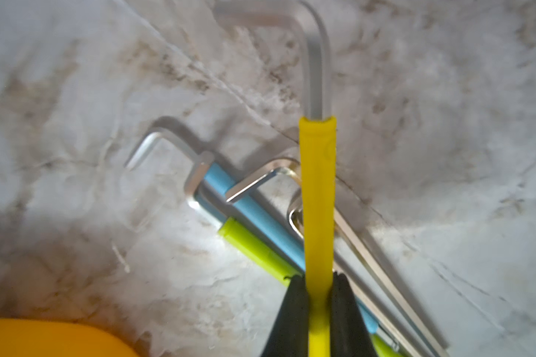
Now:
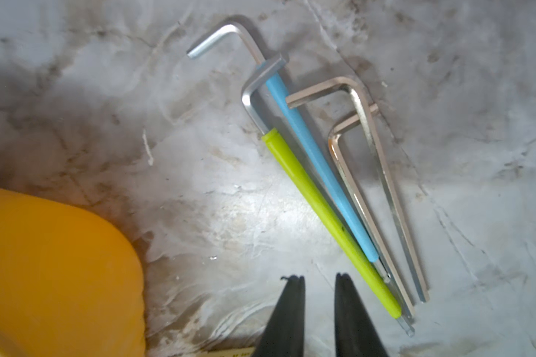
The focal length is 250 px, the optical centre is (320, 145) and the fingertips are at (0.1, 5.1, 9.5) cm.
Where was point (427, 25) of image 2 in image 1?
[361, 75]
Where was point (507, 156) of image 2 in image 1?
[500, 191]
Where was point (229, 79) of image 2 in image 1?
[174, 179]
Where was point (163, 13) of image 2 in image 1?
[95, 132]
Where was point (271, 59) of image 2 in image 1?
[202, 155]
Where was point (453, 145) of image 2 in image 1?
[430, 193]
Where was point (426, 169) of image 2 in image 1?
[406, 224]
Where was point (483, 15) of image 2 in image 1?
[423, 48]
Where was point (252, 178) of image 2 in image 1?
[225, 266]
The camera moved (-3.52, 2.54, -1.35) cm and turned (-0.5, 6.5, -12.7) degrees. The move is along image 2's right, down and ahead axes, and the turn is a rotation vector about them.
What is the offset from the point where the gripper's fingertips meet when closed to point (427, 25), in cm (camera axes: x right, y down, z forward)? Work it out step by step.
Match in image 1: (361, 75)
Lens distortion: small
Corrected for the turn = (361, 75) rotated by (0.5, -6.5, 12.7) degrees = (347, 81)
Disparity in x = 347 - 427 = -80 px
Pixels from centre = 347 - 320 = 27 px
Depth = (focal length × move right - pixels from centre × move ahead) / disparity = (250 × (-3.52) - 27 × (-1.35)) / (-80) = (-880 - (-36.45)) / (-80) = -843.55 / (-80) = 10.5 cm
Right of the camera ≈ 4.5 cm
Down from the camera ≈ -4.8 cm
From the fingertips = (right, down, depth) - fingertips = (4.5, -4.8, 10.5) - (0.1, 5.1, 9.5) = (4.4, -9.9, 1.0) cm
Would the fingertips close on that exact spot? no
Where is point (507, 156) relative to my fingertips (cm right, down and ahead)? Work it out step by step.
Match in image 1: (500, 191)
Lens distortion: small
Corrected for the turn = (500, 191) rotated by (0.5, -6.5, 12.7) degrees = (447, 219)
Disparity in y = 219 - 156 = 63 px
Pixels from centre = 219 - 145 = 74 px
Depth = (focal length × move down - pixels from centre × move ahead) / disparity = (250 × 2.54 - 74 × (-1.35)) / 63 = (635 - (-99.9)) / 63 = 734.9 / 63 = 11.7 cm
Right of the camera = (x - centre x) × depth / focal length = (507 - 320) × 11.7 / 250 = 8.8 cm
Down from the camera = (y - centre y) × depth / focal length = (156 - 145) × 11.7 / 250 = 0.5 cm
From the fingertips = (right, down, depth) - fingertips = (8.8, 0.5, 11.7) - (0.1, 5.1, 9.5) = (8.7, -4.6, 2.2) cm
Would the fingertips close on that exact spot? no
